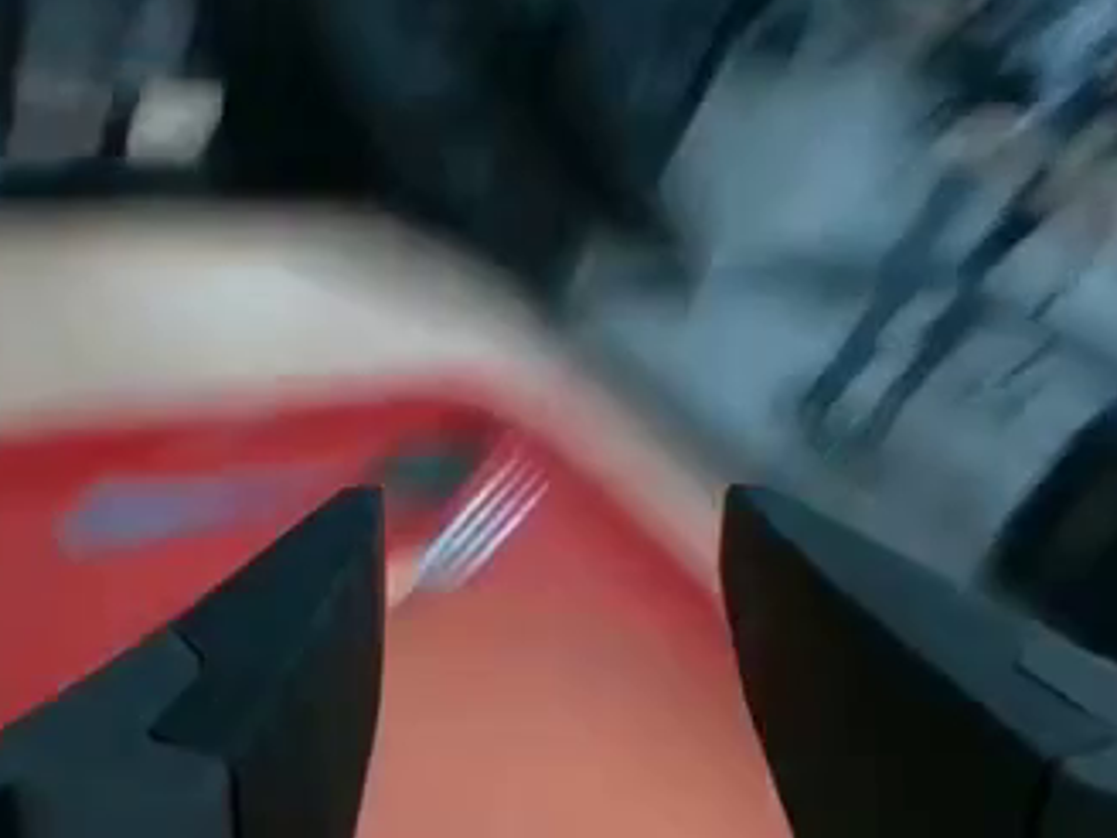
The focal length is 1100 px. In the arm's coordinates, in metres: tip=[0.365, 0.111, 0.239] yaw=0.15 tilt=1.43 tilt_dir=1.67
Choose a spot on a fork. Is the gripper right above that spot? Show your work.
Fork: at (475, 516)
Going straight down, the gripper lands: below the image
Gap right in the image ≈ 0.084 m
Gap up in the image ≈ 0.331 m
Image right, in the arm's axes = (cos(yaw), sin(yaw)) = (cos(0.15), sin(0.15)) = (0.989, 0.149)
Image up, in the arm's axes = (-sin(yaw), cos(yaw)) = (-0.149, 0.989)
Move = gap right × image right + gap up × image up = 0.084 × (0.989, 0.149) + 0.331 × (-0.149, 0.989) = (0.034, 0.340) m
Target = tip + move = (0.365, 0.111) + (0.034, 0.340) = (0.399, 0.451) m
Distance to move = √(0.034² + 0.340²) = 0.342 m
Lined up (within 0.02 m)? 0.342 ≥ 0.02, so no
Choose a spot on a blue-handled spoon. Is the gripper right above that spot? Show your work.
Blue-handled spoon: at (168, 516)
Going straight down, the gripper lands: below the image
Gap right in the image ≈ -0.051 m
Gap up in the image ≈ 0.273 m
Image right, in the arm's axes = (cos(yaw), sin(yaw)) = (cos(0.15), sin(0.15)) = (0.989, 0.149)
Image up, in the arm's axes = (-sin(yaw), cos(yaw)) = (-0.149, 0.989)
Move = gap right × image right + gap up × image up = -0.051 × (0.989, 0.149) + 0.273 × (-0.149, 0.989) = (-0.091, 0.262) m
Target = tip + move = (0.365, 0.111) + (-0.091, 0.262) = (0.274, 0.373) m
Distance to move = √((-0.091)² + 0.262²) = 0.277 m
Lined up (within 0.02 m)? 0.277 ≥ 0.02, so no
